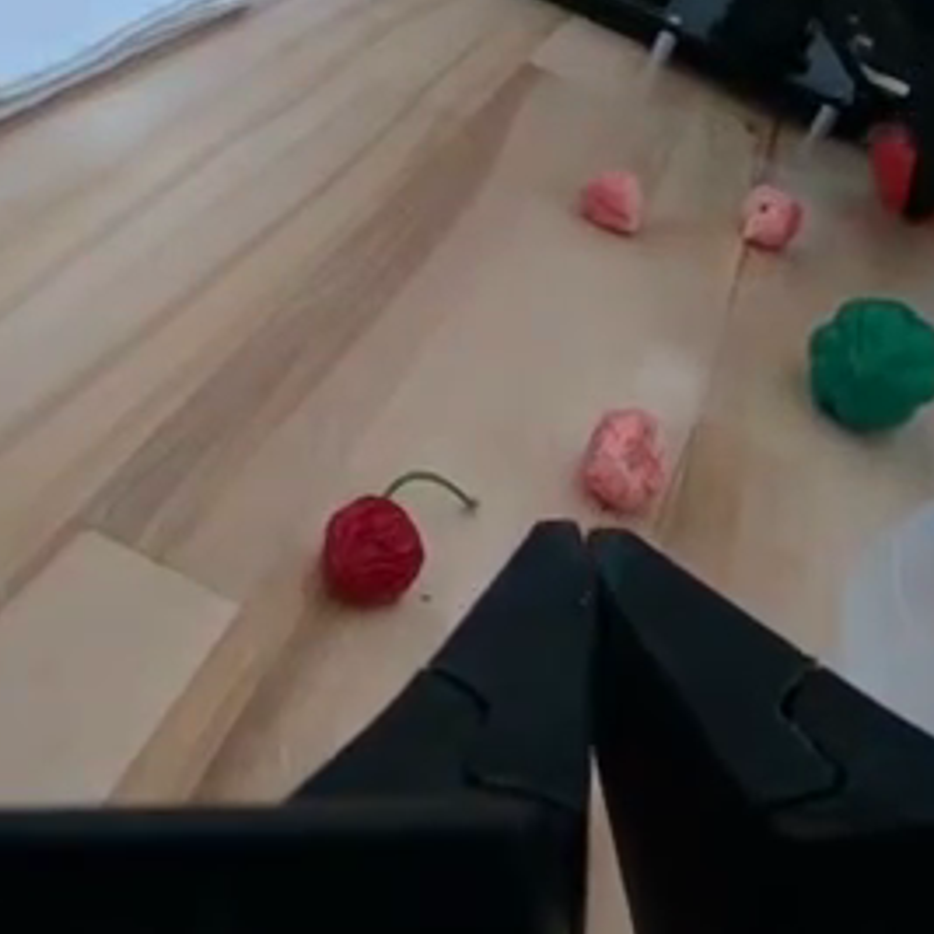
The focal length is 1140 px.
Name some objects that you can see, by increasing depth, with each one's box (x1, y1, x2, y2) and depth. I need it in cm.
red cherry: [322, 472, 476, 605]; 28.0 cm
pink crumpled object: [581, 409, 668, 514]; 34.0 cm
pink crumpled object: [581, 171, 644, 234]; 49.1 cm
pink crumpled object: [742, 185, 805, 252]; 52.9 cm

